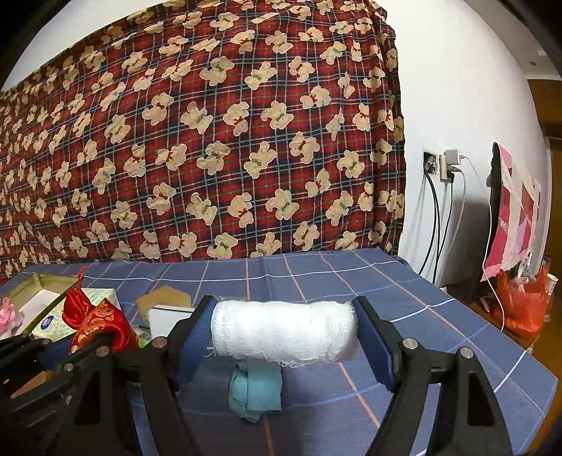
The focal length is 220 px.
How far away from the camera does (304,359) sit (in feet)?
0.319

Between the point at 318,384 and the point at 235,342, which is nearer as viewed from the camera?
the point at 235,342

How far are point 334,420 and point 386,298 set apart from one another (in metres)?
0.238

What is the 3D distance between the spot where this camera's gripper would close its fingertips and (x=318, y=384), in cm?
11.8

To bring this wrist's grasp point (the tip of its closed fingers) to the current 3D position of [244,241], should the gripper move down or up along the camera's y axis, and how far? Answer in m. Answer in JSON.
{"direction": "up", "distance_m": 0.036}

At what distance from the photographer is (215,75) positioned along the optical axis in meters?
0.356

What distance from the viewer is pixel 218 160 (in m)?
0.433

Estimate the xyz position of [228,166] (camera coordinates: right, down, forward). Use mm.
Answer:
(-122, -167, 448)

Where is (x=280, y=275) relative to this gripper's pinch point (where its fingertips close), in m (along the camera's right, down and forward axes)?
(-0.008, 0.029, 0.293)

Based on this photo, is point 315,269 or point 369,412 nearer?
point 369,412

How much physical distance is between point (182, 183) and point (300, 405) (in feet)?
1.495

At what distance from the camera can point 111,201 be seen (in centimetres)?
38.6

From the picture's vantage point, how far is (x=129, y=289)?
334 mm

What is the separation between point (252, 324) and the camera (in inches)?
3.87

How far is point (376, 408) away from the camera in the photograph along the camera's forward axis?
139 millimetres

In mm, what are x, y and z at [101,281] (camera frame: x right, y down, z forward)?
(-400, 88, 342)

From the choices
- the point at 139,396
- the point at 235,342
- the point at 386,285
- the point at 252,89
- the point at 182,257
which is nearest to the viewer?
the point at 235,342

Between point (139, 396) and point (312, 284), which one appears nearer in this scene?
point (139, 396)

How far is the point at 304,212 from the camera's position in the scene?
50.5 centimetres

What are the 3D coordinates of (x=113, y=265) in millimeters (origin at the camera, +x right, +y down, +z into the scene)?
(-422, 58, 413)

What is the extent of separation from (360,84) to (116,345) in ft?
2.221

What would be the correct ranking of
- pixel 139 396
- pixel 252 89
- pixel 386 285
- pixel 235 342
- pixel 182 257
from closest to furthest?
pixel 235 342, pixel 139 396, pixel 386 285, pixel 252 89, pixel 182 257

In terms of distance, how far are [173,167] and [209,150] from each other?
0.089 metres

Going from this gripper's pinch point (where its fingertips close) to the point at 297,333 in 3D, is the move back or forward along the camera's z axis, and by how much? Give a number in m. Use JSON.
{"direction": "back", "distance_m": 0.032}

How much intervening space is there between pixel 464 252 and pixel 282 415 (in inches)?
35.84

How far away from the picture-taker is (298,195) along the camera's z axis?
0.491m

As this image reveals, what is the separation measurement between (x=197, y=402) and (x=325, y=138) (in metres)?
0.521
